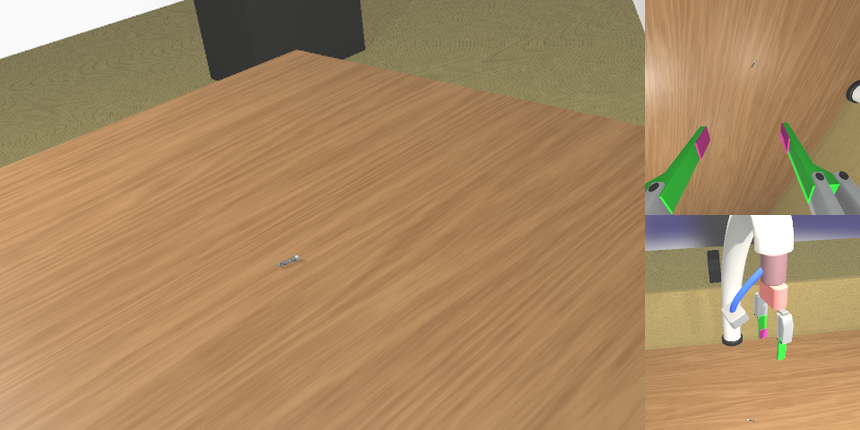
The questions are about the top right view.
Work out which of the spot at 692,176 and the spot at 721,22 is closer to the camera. The spot at 721,22
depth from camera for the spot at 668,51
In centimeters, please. 33.5 centimetres
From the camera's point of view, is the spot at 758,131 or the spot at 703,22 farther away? The spot at 758,131
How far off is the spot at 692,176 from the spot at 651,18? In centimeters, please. 65.4 centimetres
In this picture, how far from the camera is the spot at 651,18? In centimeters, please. 30.1 centimetres
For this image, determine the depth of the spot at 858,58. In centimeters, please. 36.8 centimetres
